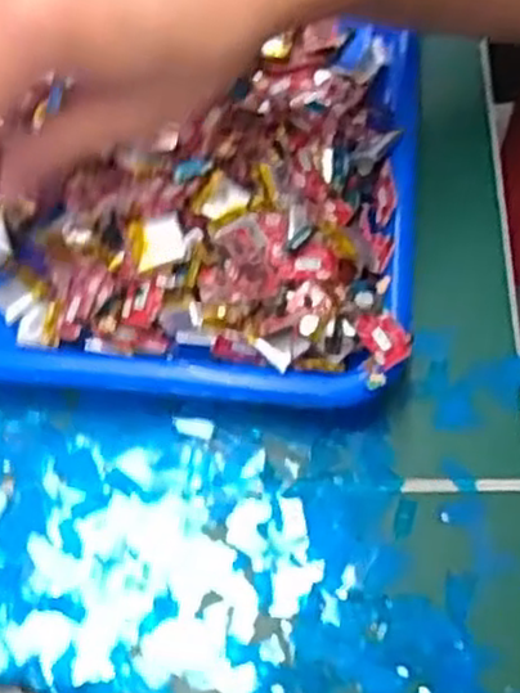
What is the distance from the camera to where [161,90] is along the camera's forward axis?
30.1 centimetres

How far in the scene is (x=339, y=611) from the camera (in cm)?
34.5

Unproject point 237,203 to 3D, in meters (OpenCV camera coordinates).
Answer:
(-0.009, -0.059, 0.385)

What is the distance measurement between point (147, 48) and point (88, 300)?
115 mm

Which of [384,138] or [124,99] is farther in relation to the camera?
[384,138]

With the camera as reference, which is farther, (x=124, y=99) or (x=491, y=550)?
(x=491, y=550)

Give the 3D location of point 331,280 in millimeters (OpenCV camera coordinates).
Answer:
(29, -26, 370)

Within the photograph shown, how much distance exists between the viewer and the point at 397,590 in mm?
349

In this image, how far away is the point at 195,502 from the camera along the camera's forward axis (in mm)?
361

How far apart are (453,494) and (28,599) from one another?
172 mm

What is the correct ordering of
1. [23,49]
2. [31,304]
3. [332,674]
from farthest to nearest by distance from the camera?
[31,304], [332,674], [23,49]

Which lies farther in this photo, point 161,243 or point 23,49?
point 161,243

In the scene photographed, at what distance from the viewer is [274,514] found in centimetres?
36.0

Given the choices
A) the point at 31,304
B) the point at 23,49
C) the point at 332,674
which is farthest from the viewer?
the point at 31,304

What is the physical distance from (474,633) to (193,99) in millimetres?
221

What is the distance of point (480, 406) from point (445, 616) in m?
0.087

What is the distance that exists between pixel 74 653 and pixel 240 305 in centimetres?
14.7

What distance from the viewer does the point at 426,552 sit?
35.4 centimetres

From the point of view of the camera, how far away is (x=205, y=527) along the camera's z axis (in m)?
0.357

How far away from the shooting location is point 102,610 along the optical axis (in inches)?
13.56

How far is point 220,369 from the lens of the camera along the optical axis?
1.162 feet

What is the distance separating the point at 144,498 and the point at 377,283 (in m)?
0.127

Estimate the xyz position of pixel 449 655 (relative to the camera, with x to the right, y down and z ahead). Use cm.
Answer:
(7.2, 11.7, 34.0)
